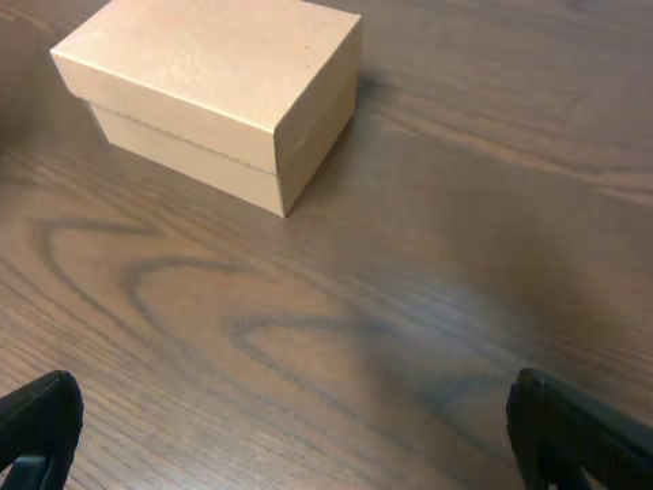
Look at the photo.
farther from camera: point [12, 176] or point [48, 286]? point [12, 176]
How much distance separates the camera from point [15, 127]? 409 millimetres
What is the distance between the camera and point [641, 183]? 378 millimetres
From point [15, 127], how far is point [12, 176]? 65 millimetres
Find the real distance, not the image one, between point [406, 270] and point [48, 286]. 275 millimetres
